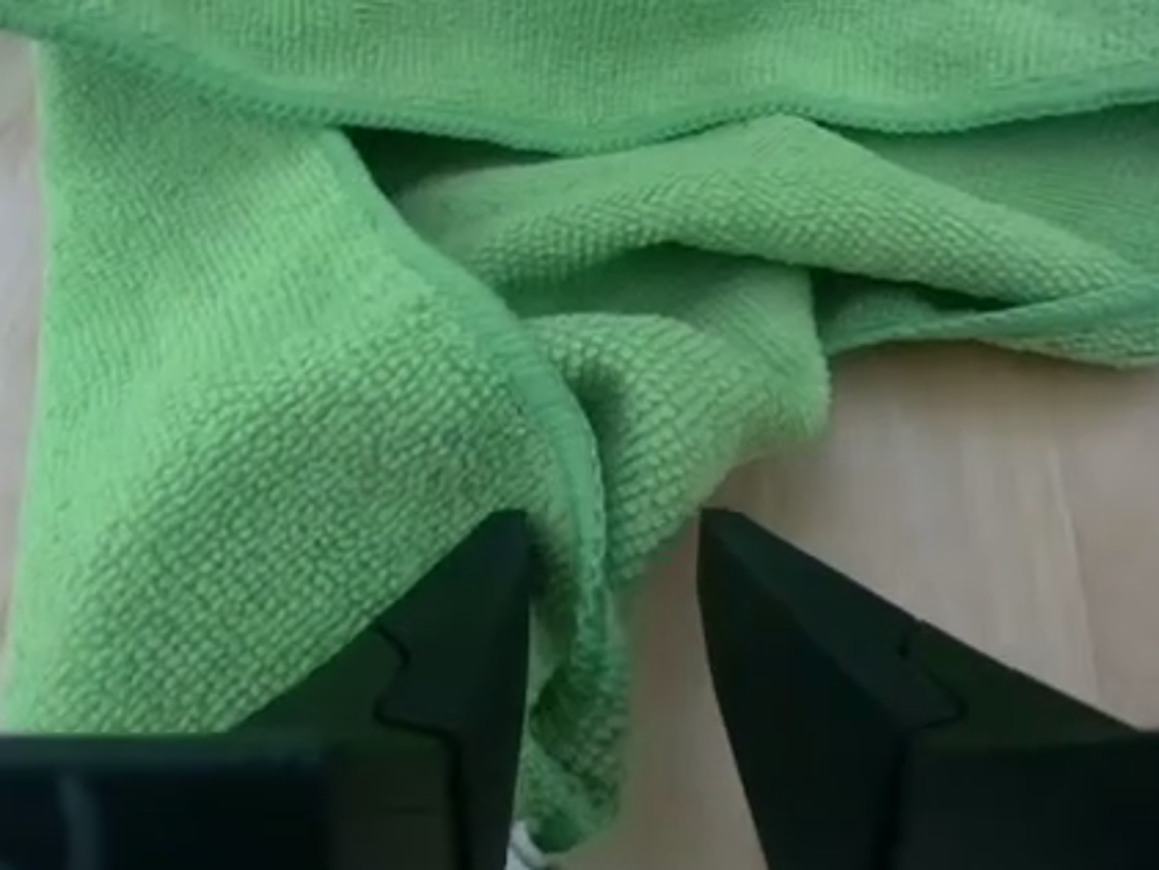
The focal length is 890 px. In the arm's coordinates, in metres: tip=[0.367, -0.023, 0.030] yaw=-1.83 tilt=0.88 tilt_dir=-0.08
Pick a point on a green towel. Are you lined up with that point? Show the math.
Green towel: pixel (518, 166)
Going straight down, the gripper lands at: (618, 554)
Offset right in the picture ≈ -0.015 m
Offset up in the picture ≈ 0.075 m
Picture right, in the arm's axes = (cos(yaw), sin(yaw)) = (cos(-1.83), sin(-1.83)) = (-0.256, -0.967)
Picture up, in the arm's axes = (-sin(yaw), cos(yaw)) = (0.967, -0.256)
Move = offset right × picture right + offset up × picture up = -0.015 × (-0.256, -0.967) + 0.075 × (0.967, -0.256) = (0.076, -0.005) m
Target = tip + move = (0.367, -0.023) + (0.076, -0.005) = (0.443, -0.028) m
Length of the move = √(0.076² + (-0.005)²) = 0.076 m
Lined up (within 0.02 m)? 0.076 ≥ 0.02, so no
